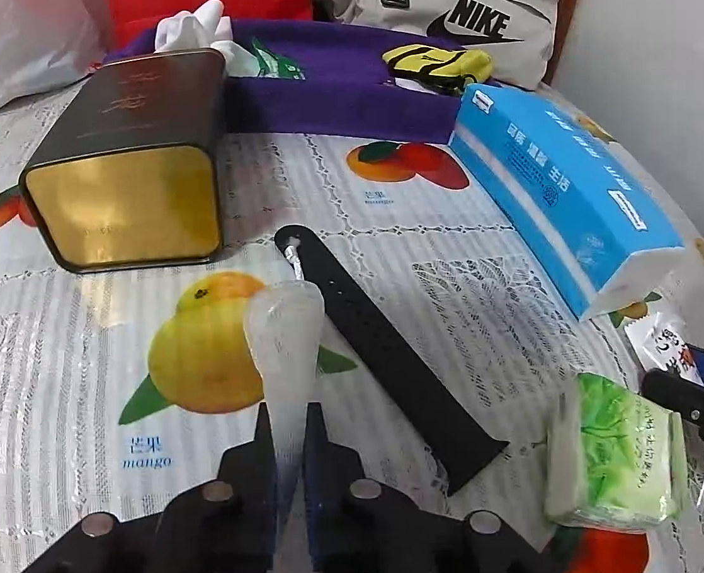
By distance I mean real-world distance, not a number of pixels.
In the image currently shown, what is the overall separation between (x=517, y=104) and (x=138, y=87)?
21.5cm

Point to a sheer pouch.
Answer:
[284,333]

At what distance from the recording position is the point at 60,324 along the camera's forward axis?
0.416 ft

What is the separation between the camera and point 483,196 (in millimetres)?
238

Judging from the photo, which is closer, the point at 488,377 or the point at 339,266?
the point at 488,377

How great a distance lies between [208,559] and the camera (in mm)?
55

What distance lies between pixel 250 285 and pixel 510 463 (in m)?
0.127

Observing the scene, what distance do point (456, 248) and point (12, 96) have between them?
0.408 m

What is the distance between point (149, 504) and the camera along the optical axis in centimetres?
9.4

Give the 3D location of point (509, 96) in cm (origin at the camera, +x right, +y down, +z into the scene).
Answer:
(10.8, -12.4, 21.9)

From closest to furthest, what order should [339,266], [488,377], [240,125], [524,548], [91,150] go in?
[524,548]
[91,150]
[488,377]
[339,266]
[240,125]

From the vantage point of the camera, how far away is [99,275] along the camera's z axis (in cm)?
14.7

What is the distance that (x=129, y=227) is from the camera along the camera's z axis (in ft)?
0.445

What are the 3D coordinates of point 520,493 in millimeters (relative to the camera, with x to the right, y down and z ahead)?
(66, 74, 120)

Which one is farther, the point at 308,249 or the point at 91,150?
the point at 308,249

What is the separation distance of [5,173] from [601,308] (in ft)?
1.270

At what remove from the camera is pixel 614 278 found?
15.5cm

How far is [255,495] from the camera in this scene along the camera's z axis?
7.3 centimetres
